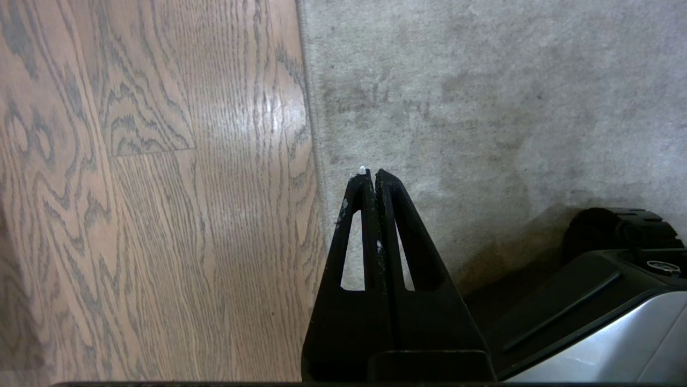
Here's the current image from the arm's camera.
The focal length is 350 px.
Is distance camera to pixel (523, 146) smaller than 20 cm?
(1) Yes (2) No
(2)
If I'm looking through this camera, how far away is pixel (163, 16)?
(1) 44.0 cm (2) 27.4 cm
(1)
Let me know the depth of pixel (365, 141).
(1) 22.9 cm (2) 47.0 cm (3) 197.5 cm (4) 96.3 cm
(2)
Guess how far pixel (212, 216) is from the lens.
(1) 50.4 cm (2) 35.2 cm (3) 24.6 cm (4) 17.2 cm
(1)
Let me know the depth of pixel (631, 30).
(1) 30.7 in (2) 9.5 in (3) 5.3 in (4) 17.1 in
(4)
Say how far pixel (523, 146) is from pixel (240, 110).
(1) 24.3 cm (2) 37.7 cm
(2)
